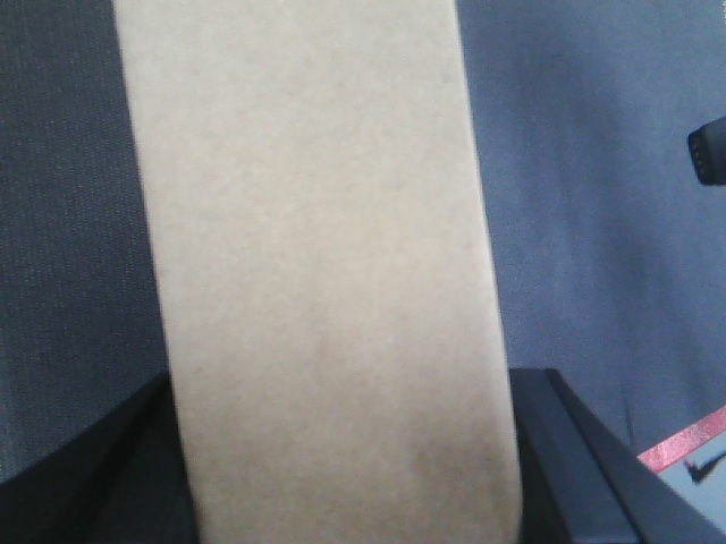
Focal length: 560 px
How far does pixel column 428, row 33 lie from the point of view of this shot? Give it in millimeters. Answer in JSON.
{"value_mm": 82}
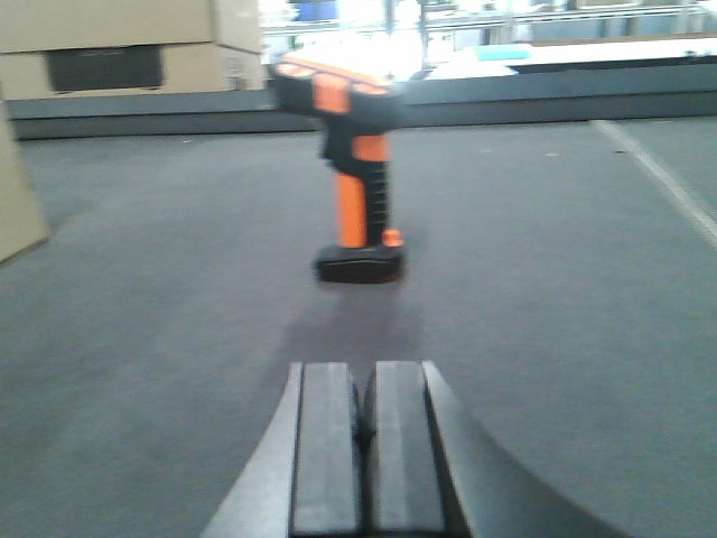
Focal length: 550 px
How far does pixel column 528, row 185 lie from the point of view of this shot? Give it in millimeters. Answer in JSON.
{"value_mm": 655}
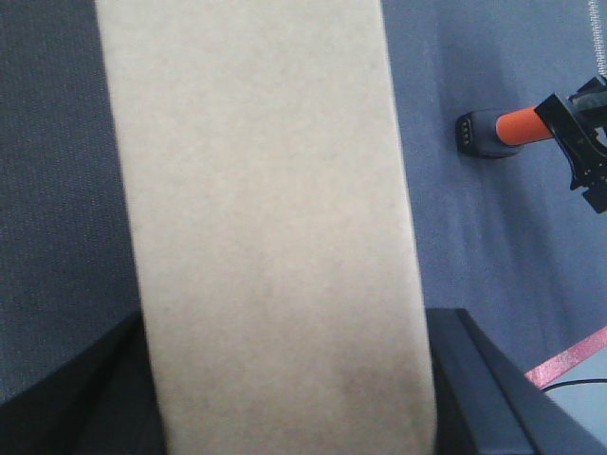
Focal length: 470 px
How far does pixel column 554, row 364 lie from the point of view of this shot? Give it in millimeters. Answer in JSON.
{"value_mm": 528}
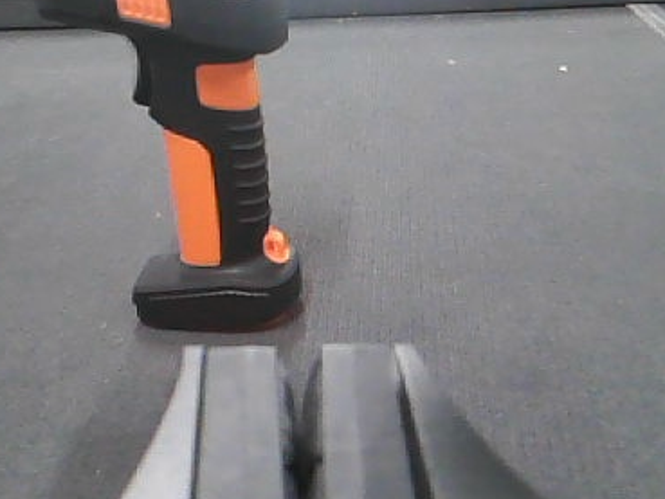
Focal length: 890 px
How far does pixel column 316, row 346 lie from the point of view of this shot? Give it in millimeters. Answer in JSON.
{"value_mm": 398}
